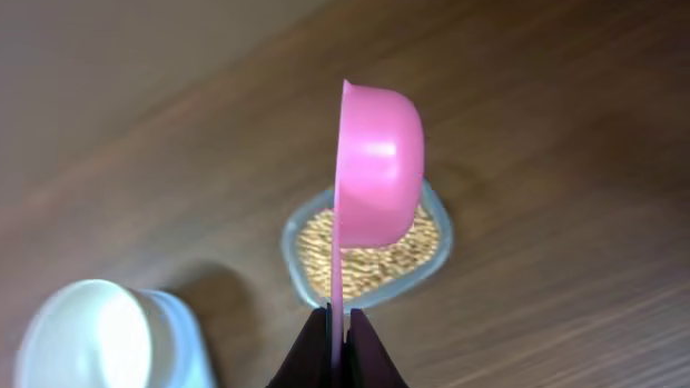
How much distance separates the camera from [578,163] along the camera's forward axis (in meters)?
0.39

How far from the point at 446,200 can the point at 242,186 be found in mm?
268

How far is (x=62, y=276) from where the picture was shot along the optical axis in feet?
1.74

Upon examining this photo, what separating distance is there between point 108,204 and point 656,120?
71.3 cm

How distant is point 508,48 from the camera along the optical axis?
1.456ft

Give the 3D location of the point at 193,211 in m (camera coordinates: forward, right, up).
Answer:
(0.498, -0.212, -0.025)

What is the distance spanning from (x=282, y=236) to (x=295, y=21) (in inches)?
12.62

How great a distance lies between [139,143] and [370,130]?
1.794 ft

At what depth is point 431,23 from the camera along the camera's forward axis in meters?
0.48

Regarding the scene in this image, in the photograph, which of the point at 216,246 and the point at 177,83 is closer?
the point at 216,246

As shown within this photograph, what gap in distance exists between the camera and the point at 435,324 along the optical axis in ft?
1.25

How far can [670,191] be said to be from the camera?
0.36m

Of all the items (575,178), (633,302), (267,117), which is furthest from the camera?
(267,117)

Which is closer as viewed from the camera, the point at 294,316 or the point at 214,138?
the point at 294,316

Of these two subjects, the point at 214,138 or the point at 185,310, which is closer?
the point at 185,310

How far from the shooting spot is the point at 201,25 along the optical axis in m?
0.47

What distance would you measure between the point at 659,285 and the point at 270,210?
417mm

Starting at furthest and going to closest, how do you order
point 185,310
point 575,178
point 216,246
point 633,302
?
point 216,246 → point 185,310 → point 575,178 → point 633,302

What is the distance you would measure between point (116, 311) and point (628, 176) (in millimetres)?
587

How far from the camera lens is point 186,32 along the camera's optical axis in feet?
1.55

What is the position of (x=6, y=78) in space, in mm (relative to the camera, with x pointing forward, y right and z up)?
(422, -406, 139)

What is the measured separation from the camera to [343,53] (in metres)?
0.50

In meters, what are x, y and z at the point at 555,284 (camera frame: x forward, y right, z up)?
(0.363, 0.211, -0.090)
